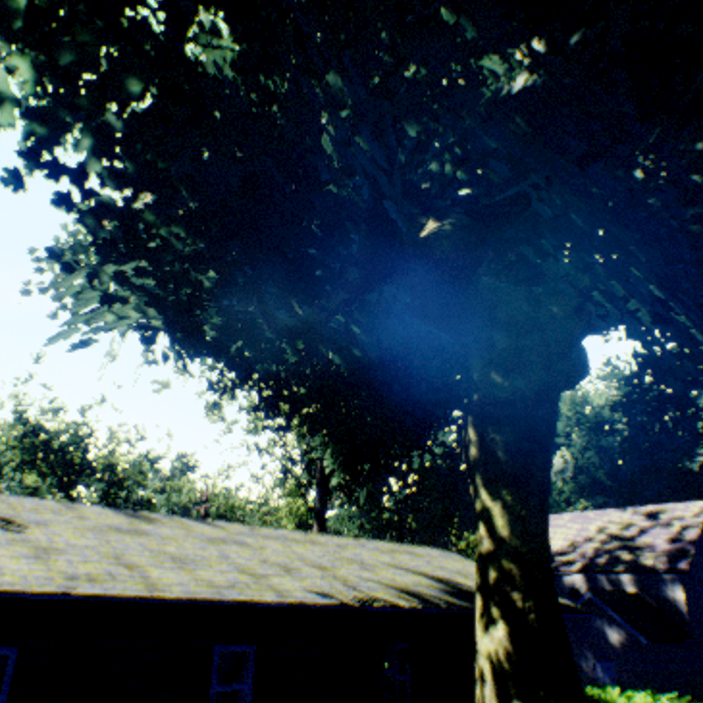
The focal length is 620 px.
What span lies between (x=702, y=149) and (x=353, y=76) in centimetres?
480

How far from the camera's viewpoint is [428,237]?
28.9 ft

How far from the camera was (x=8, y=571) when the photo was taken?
10632 mm

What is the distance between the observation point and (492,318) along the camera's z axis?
12453mm

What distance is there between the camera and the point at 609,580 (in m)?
39.3

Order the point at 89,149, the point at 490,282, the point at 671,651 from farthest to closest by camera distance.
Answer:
the point at 671,651, the point at 490,282, the point at 89,149

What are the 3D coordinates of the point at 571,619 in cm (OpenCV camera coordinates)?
(1208, 1470, 3536)

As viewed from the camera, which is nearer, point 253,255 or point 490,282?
point 253,255

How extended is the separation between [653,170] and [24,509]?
15056 millimetres

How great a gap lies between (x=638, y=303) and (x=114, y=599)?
387 inches

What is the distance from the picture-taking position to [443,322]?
12.4 meters

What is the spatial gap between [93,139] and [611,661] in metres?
36.2

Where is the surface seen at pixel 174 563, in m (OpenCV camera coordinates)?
(-3.95, 4.66, 13.78)

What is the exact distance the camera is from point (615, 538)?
138 feet

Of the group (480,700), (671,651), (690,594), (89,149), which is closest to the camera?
(89,149)

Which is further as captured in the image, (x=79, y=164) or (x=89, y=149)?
(x=79, y=164)

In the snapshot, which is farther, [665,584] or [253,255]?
[665,584]

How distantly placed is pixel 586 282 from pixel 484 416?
9.95 feet

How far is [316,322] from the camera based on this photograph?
727cm

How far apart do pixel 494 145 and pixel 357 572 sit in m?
13.4

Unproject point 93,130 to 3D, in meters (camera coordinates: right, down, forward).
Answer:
(-2.83, -2.43, 6.52)

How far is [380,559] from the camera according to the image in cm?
2054

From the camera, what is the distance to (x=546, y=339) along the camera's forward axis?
1214cm
